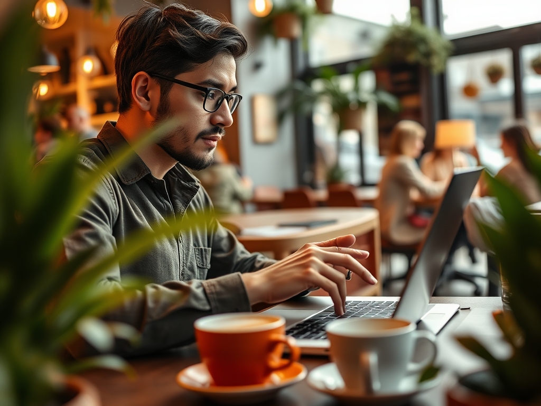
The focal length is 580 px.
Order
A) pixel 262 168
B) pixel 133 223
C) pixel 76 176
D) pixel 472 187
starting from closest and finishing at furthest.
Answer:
pixel 76 176, pixel 472 187, pixel 133 223, pixel 262 168

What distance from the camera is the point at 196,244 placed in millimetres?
1482

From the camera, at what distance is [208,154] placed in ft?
4.80

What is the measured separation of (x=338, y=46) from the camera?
7820 mm

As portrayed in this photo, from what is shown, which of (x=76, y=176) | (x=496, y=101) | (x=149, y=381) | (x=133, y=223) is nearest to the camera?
(x=76, y=176)

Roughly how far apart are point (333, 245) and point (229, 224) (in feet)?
3.41

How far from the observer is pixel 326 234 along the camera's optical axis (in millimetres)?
2488

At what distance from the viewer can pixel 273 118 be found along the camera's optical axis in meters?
7.92

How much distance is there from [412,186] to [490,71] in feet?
7.89

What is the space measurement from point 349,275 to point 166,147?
549mm

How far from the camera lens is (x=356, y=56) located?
24.6 ft

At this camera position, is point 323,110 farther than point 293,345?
Yes

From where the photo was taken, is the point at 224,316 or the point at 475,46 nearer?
the point at 224,316

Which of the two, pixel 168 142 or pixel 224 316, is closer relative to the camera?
pixel 224 316

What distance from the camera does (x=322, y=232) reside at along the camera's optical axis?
248cm

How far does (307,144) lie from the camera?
26.9ft

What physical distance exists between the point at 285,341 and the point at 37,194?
33 cm

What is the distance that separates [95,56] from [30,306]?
6360 mm

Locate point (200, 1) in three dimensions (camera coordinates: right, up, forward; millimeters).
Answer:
(-926, 2667, 7621)

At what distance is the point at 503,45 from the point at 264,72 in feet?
10.1

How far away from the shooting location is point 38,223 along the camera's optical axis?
409 millimetres

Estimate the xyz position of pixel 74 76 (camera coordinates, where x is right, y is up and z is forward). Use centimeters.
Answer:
(-251, 162, 738)

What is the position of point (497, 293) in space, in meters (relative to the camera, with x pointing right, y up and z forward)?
(1.41, -0.56, 3.58)
